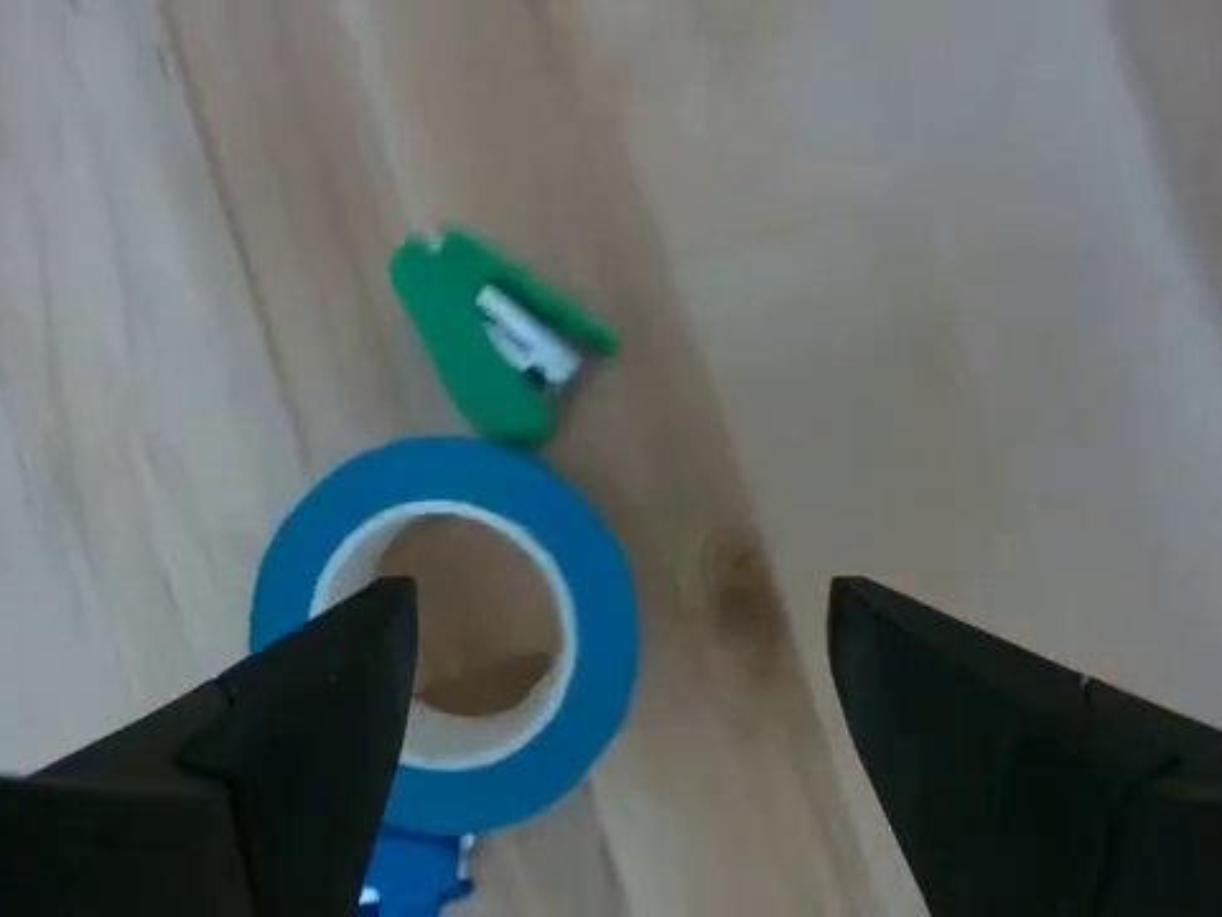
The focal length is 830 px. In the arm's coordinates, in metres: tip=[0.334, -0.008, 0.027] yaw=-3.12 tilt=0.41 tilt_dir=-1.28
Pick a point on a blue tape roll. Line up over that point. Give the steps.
Blue tape roll: at (451, 625)
Spot straight below the gripper: (632, 596)
Offset right in the picture ≈ -0.034 m
Offset up in the picture ≈ -0.008 m
Picture right, in the arm's axes = (cos(yaw), sin(yaw)) = (cos(-3.12), sin(-3.12)) = (-1.000, -0.022)
Picture up, in the arm's axes = (-sin(yaw), cos(yaw)) = (0.022, -1.000)
Move = offset right × picture right + offset up × picture up = -0.034 × (-1.000, -0.022) + (-0.008) × (0.022, -1.000) = (0.034, 0.009) m
New position = tip + move = (0.334, -0.008) + (0.034, 0.009) = (0.368, 0.001) m
Distance to move = √(0.034² + 0.009²) = 0.035 m
Lined up to begin with (within 0.02 m)? 0.035 ≥ 0.02, so no
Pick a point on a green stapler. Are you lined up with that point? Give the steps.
Green stapler: at (495, 332)
Spot straight below the gripper: (632, 596)
Offset right in the picture ≈ -0.023 m
Offset up in the picture ≈ 0.043 m
Picture right, in the arm's axes = (cos(yaw), sin(yaw)) = (cos(-3.12), sin(-3.12)) = (-1.000, -0.022)
Picture up, in the arm's axes = (-sin(yaw), cos(yaw)) = (0.022, -1.000)
Move = offset right × picture right + offset up × picture up = -0.023 × (-1.000, -0.022) + 0.043 × (0.022, -1.000) = (0.024, -0.042) m
New position = tip + move = (0.334, -0.008) + (0.024, -0.042) = (0.358, -0.050) m
Distance to move = √(0.024² + (-0.042)²) = 0.048 m
Lined up (within 0.02 m)? 0.048 ≥ 0.02, so no
